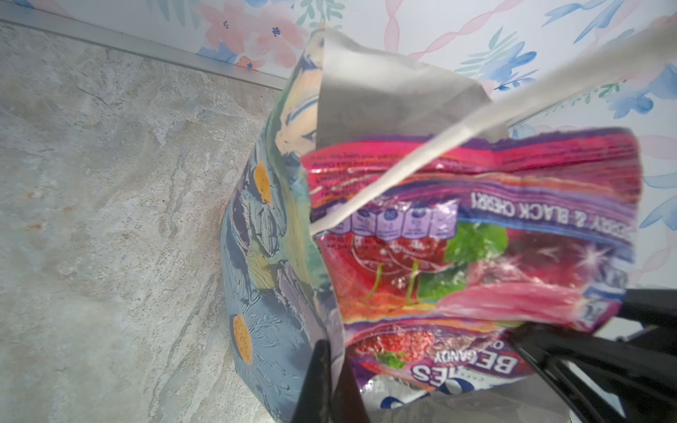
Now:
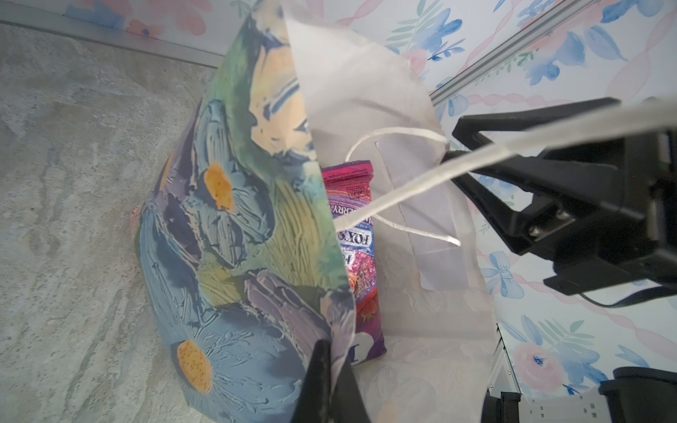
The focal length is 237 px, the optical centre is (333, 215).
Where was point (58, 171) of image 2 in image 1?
[182, 173]
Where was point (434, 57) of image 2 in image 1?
[501, 87]
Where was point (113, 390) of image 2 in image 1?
[200, 359]
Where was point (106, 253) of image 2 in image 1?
[206, 242]
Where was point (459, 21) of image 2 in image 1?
[533, 53]
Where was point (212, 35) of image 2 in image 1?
hidden
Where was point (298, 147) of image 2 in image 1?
moved
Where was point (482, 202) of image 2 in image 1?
moved
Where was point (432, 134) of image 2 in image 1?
moved
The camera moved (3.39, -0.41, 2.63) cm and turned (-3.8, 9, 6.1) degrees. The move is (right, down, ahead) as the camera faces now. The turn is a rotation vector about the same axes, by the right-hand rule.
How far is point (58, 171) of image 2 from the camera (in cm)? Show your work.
Match in image 1: (182, 173)
Lens distortion: small
Without the rotation = (182, 173) rotated by (3.8, -9, -6.1) degrees = (116, 171)
Disparity in x = 116 − 58 = 58 px
Pixels from centre = 116 − 333 = -217 px
Depth = (focal length × move right − pixels from centre × move ahead) / disparity = (237 × 3.39 − (-217) × 2.63) / 58 = (803.43 − (-570.71)) / 58 = 1374.14 / 58 = 23.7 cm
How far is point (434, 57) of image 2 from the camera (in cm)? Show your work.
Match in image 1: (501, 87)
Lens distortion: small, but non-square pixels can throw off triangulation
Depth by eye ≈ 60.3 cm
